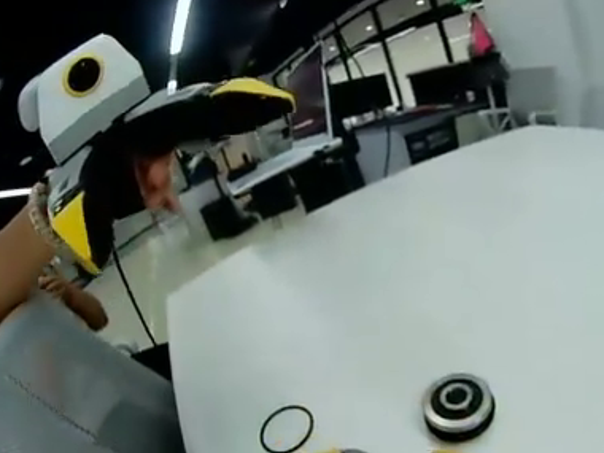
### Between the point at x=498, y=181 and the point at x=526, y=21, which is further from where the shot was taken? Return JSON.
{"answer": "point at x=526, y=21"}

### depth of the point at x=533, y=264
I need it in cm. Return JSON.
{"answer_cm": 26.3}

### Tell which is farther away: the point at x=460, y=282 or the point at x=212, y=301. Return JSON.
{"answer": "point at x=212, y=301"}

